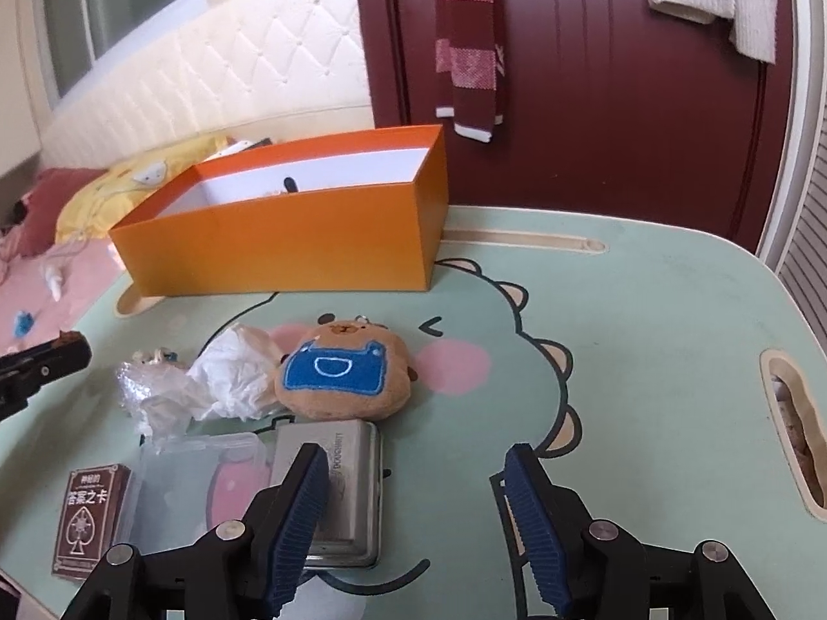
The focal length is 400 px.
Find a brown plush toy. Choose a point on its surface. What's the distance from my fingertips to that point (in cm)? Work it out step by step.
Where the fingertips would meet: at (418, 460), depth ~ 12.9 cm
Brown plush toy: at (349, 370), depth ~ 14.6 cm
Ahead = object depth - fingertip depth = 14.6 - 12.9 = 1.7 cm
Right of the fingertips ~ -2.6 cm
Down from the fingertips ~ -2.9 cm
Total distance = sqrt(ahead**2 + right**2 + down**2) = sqrt(1.7**2 + (-2.6)**2 + (-2.9)**2) = 4.2 cm
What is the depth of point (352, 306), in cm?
22.2
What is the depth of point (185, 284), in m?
0.247
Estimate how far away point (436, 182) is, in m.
0.234
